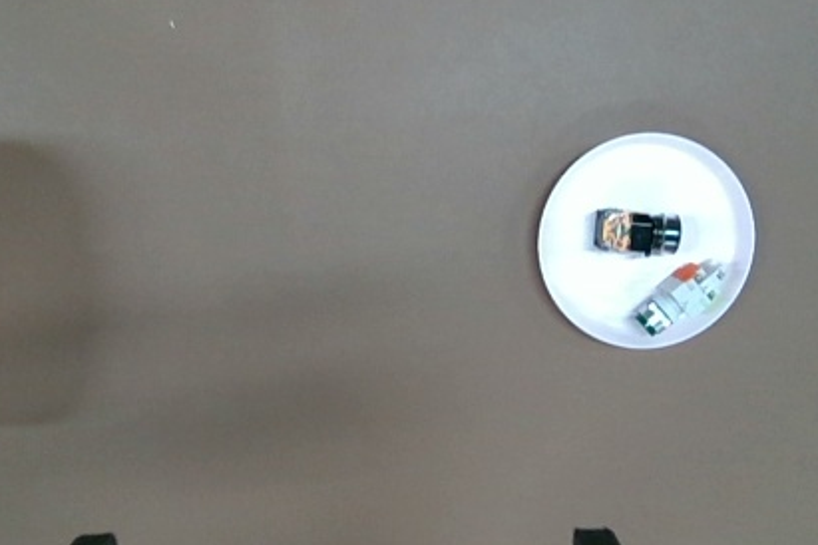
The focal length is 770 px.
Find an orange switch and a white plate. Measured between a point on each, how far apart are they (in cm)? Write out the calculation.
Orange switch: at (685, 295), depth ≈ 64.7 cm
White plate: at (582, 263), depth ≈ 67.2 cm
Difference across the image ≈ 8.6 cm
Depth difference = 67.2 - 64.7 = 2.5 cm
Total distance = √(difference across the image² + depth difference²) = √(8.6² + 2.5²) = 9.0 cm
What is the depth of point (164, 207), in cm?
67.2
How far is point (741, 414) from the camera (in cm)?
69.5
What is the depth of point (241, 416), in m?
0.698
